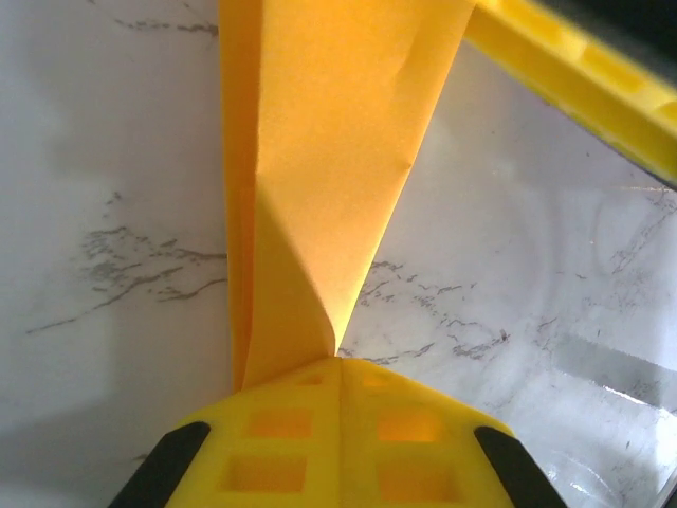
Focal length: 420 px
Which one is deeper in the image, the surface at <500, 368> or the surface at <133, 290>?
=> The surface at <500, 368>.
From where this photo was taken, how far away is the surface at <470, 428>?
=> About 6.3 cm.
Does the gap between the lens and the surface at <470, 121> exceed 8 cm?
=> Yes.
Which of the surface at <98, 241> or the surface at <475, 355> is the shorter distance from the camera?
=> The surface at <98, 241>.
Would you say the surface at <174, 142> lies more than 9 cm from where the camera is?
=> No.
